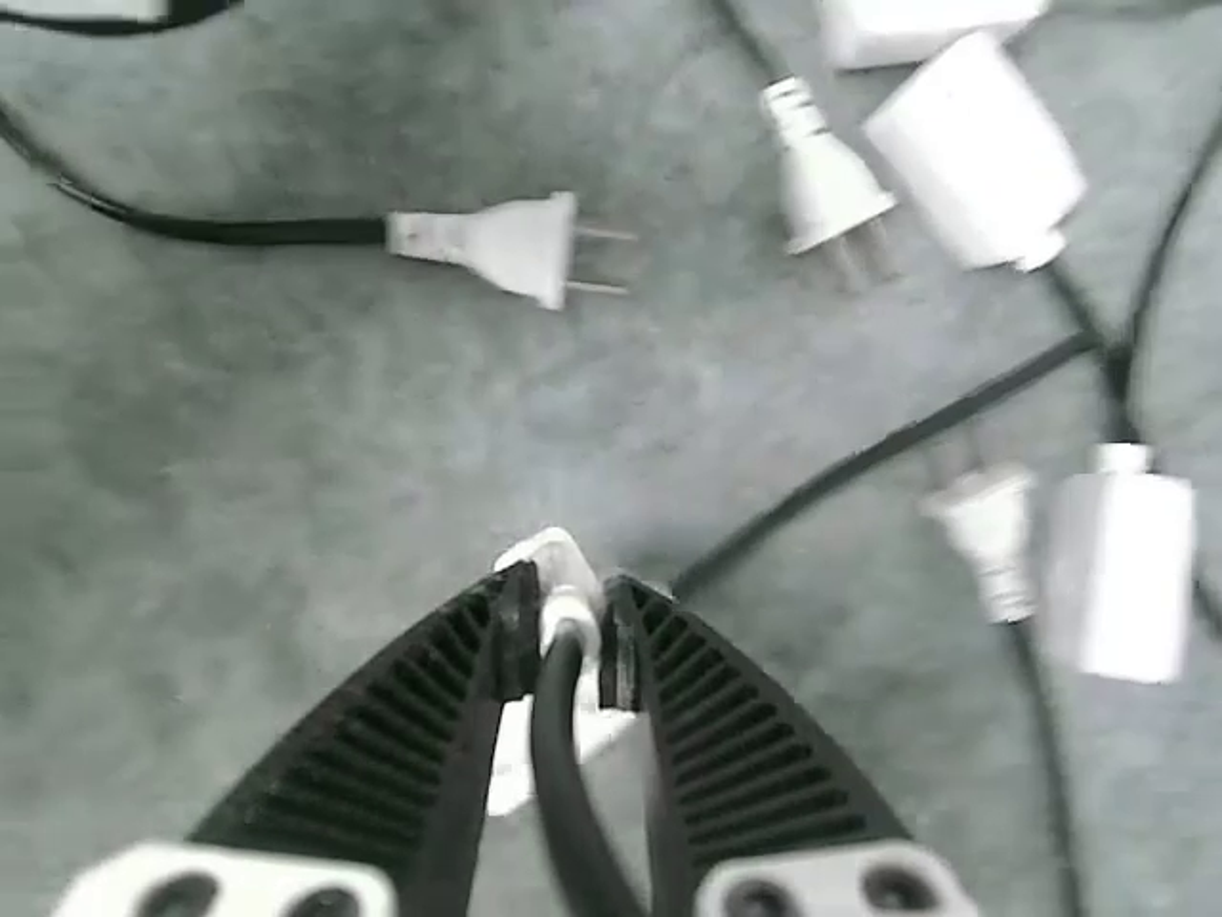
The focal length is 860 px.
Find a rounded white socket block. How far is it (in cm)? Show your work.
Location: (974, 144)
Endpoints: (917, 70), (1053, 258)
Size in the image = sqrt((1053 - 917)**2 + (258 - 70)**2) = 232 px
Actual size ~ 6.0 cm
Depth = focal length * actual size / size in the image = 860 * 6.0 / 232 = 22.2 cm
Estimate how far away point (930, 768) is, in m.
0.222
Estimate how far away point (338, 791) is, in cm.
8.5
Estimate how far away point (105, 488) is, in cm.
17.8
